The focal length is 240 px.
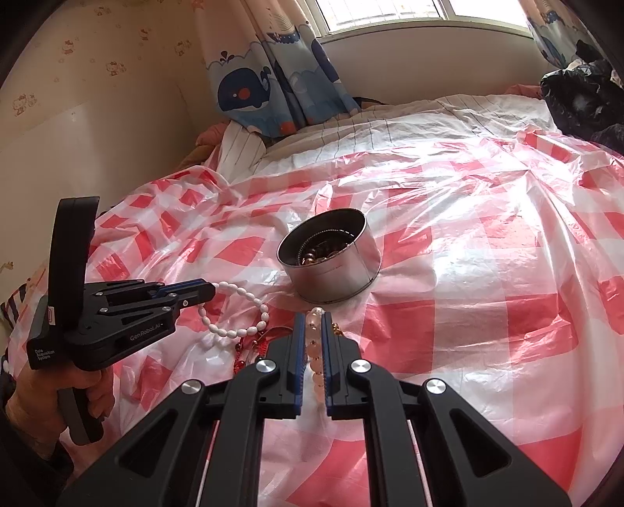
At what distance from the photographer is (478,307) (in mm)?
142

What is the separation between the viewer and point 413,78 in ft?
2.369

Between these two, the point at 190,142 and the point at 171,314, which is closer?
the point at 171,314

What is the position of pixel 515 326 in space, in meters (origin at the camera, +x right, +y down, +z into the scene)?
(0.141, 0.045, 0.118)

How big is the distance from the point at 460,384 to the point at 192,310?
0.905ft

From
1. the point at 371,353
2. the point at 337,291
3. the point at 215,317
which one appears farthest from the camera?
the point at 215,317

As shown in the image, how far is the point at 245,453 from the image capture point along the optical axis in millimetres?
40

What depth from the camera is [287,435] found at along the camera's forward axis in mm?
133

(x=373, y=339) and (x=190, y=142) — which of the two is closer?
(x=373, y=339)

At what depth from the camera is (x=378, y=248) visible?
0.818 ft

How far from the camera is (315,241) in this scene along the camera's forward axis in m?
0.270

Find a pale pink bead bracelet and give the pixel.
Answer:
[315,351]

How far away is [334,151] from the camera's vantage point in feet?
2.117

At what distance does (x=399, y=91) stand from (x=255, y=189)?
30.51 inches

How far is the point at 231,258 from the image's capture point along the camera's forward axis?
306 mm

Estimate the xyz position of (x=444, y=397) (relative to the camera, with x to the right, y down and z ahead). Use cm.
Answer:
(3.9, 4.1, 5.6)

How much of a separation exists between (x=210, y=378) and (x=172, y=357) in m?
0.064

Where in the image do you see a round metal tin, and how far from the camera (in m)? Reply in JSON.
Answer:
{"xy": [335, 281], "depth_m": 0.211}

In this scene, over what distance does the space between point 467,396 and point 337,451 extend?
8.6 centimetres

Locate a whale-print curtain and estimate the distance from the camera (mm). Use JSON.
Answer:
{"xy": [273, 66], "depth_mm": 696}

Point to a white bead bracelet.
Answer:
(238,332)
